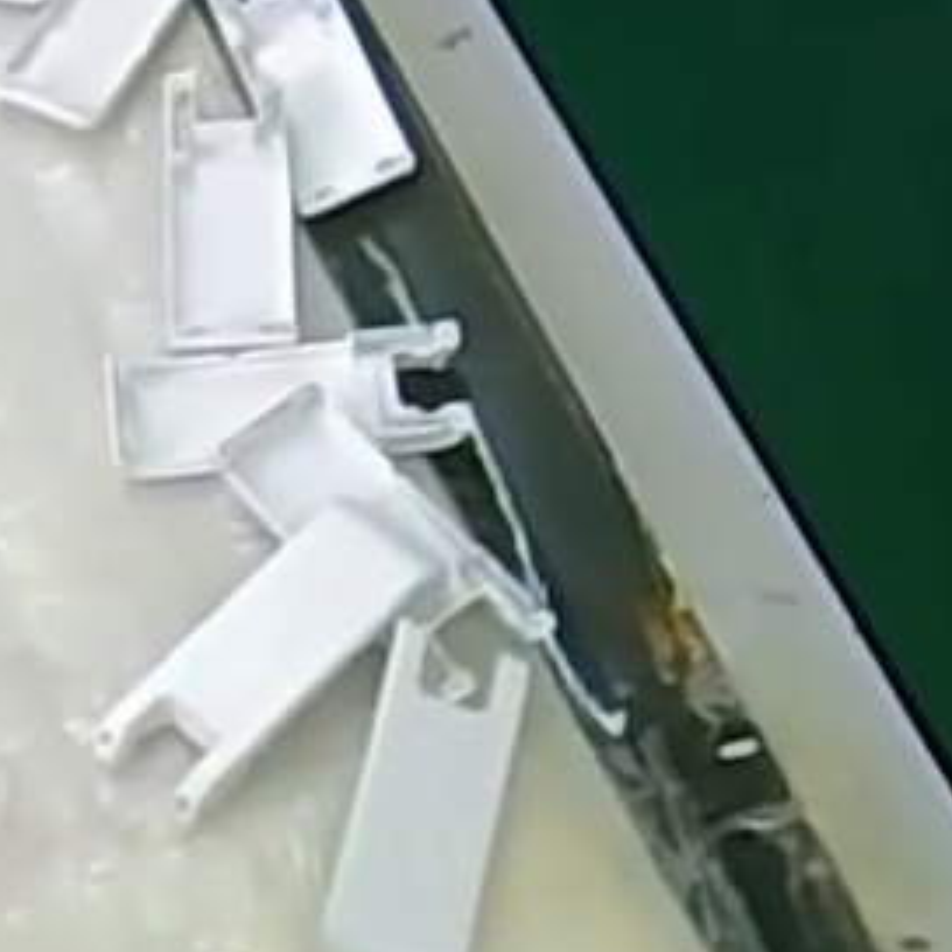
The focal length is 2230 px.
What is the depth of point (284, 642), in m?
0.609
